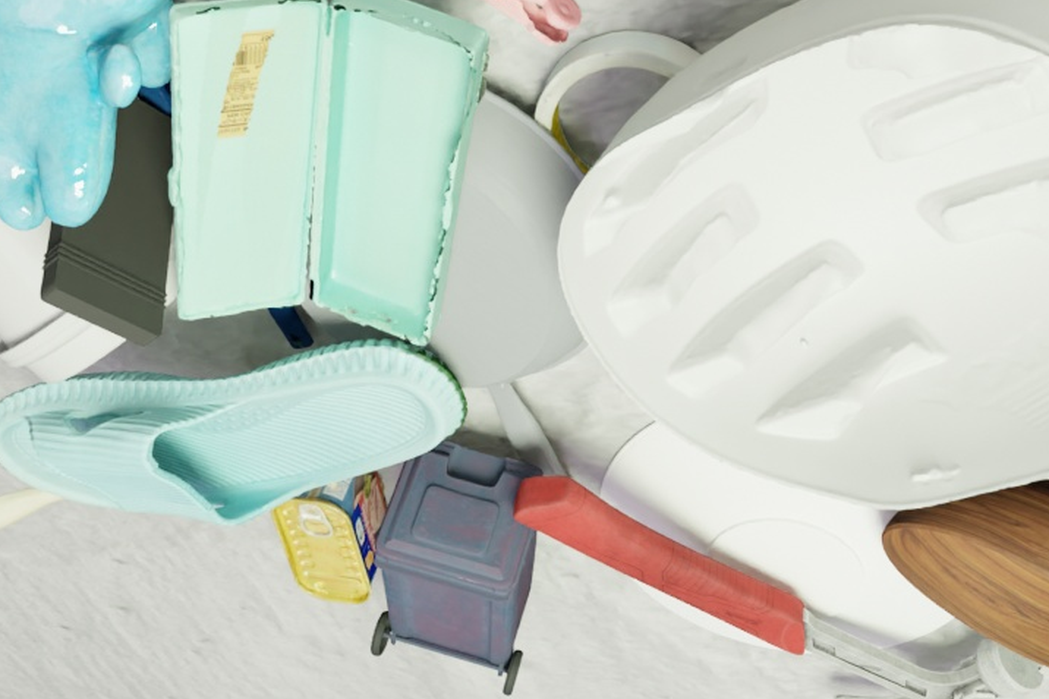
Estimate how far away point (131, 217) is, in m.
0.63
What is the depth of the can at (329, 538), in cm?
86.3
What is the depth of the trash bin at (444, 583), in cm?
81.3
